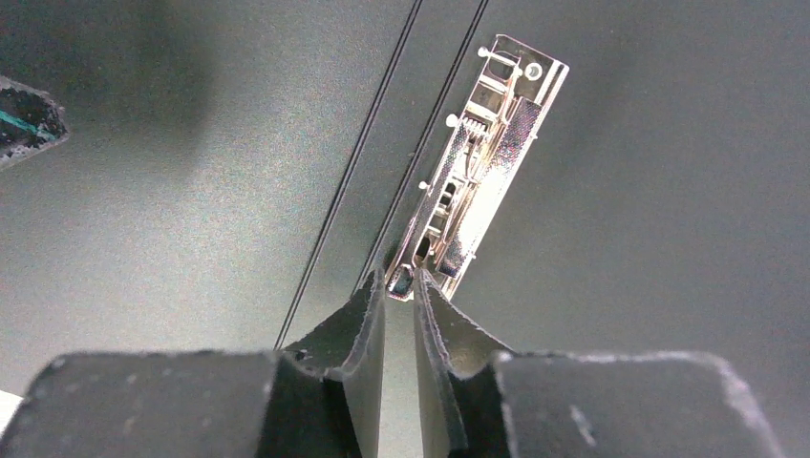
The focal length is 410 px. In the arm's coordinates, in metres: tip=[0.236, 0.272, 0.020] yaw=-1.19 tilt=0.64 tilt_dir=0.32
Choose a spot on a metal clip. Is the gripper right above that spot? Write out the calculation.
Metal clip: at (522, 76)
Where the gripper would land: (398, 267)
Offset right in the picture ≈ 0.043 m
Offset up in the picture ≈ 0.070 m
Picture right, in the arm's axes = (cos(yaw), sin(yaw)) = (cos(-1.19), sin(-1.19)) = (0.372, -0.928)
Picture up, in the arm's axes = (-sin(yaw), cos(yaw)) = (0.928, 0.372)
Move = offset right × picture right + offset up × picture up = 0.043 × (0.372, -0.928) + 0.070 × (0.928, 0.372) = (0.081, -0.014) m
Target = tip + move = (0.236, 0.272) + (0.081, -0.014) = (0.317, 0.258) m
Distance to move = √(0.081² + (-0.014)²) = 0.082 m
Lined up (within 0.02 m)? 0.082 ≥ 0.02, so no
